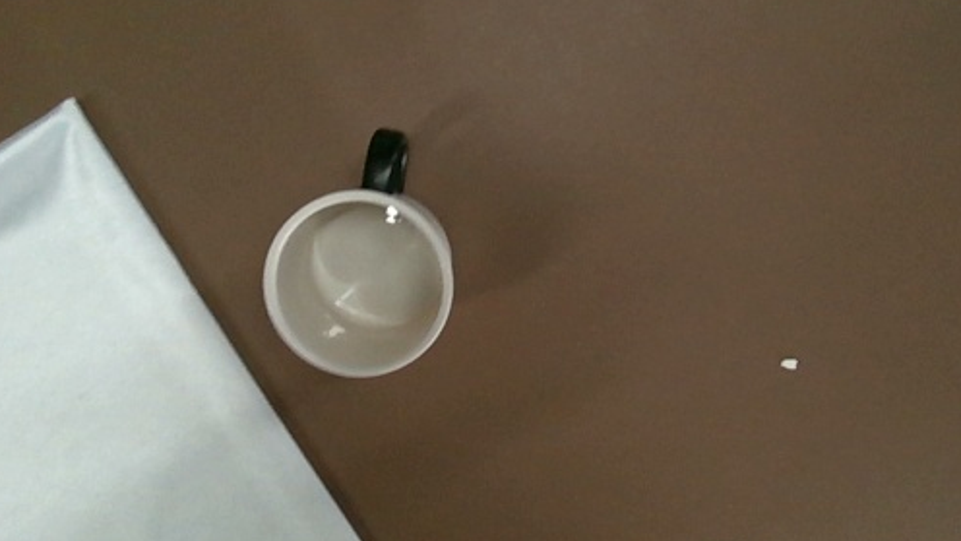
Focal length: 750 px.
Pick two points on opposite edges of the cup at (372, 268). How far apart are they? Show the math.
True span ≈ 10.0 cm
Endpoints: (291, 348), (428, 214)
Apparent span = sqrt((428 - 291)^2 + (348 - 214)^2) = 192 px
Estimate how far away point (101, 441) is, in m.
0.476
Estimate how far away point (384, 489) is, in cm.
49.6
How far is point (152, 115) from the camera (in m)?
0.445
